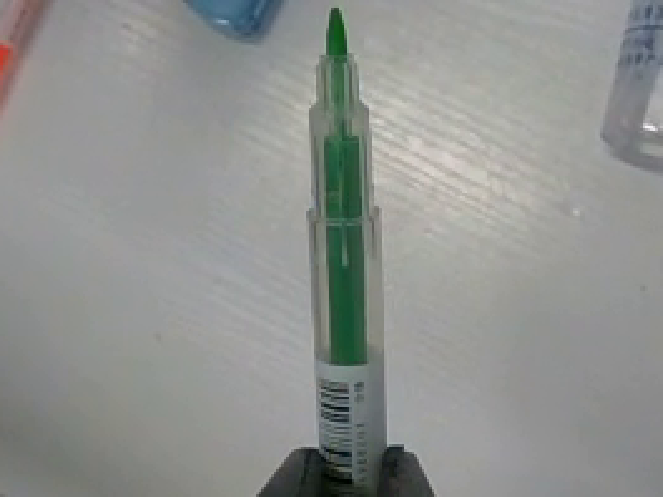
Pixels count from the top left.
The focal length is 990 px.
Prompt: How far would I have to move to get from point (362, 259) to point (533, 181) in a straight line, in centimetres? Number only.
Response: 18.3

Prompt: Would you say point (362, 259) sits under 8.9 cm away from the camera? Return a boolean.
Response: false

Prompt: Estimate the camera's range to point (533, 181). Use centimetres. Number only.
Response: 30.3

